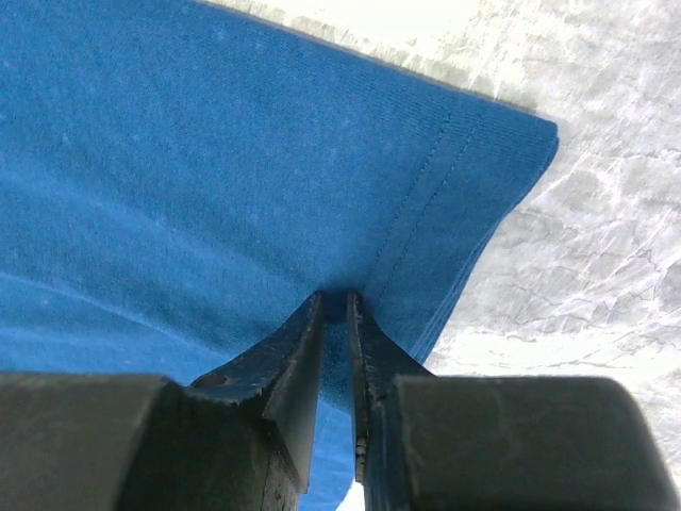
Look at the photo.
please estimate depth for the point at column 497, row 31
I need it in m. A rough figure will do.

0.10 m

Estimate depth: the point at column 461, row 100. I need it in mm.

104 mm

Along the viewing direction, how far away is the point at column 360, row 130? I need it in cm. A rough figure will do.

11 cm

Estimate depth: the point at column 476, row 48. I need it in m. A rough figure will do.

0.10 m

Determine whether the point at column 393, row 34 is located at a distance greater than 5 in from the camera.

Nope

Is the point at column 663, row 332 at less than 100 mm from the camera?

Nope

